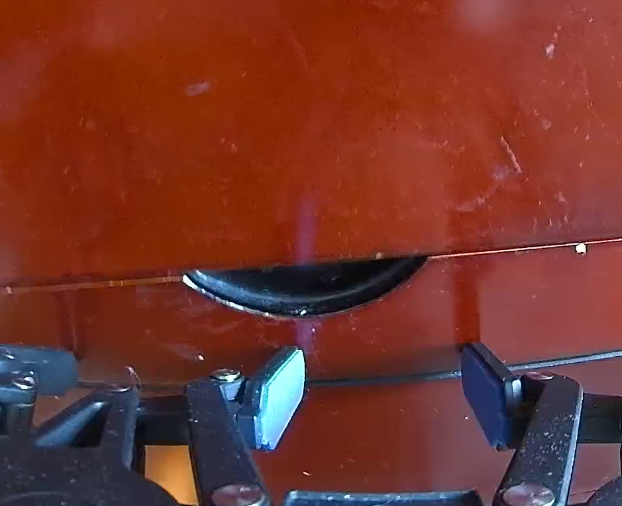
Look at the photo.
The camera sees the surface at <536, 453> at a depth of 6.5 centimeters.
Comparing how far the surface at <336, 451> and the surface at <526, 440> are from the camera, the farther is the surface at <336, 451>.
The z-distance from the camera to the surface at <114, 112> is 10.4 centimeters.
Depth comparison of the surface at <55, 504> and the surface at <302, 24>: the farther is the surface at <302, 24>.
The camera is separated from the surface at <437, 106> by 9.5 centimeters.
